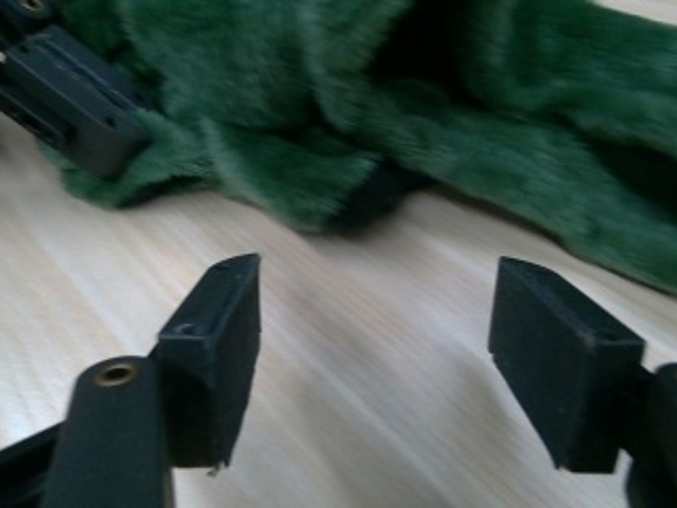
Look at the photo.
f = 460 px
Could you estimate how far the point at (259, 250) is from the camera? That's 14.1 cm.
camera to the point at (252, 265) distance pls I'd say 8.8 cm.
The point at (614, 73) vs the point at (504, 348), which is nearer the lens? The point at (504, 348) is closer.
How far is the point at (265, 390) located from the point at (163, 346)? About 5.9 cm apart.
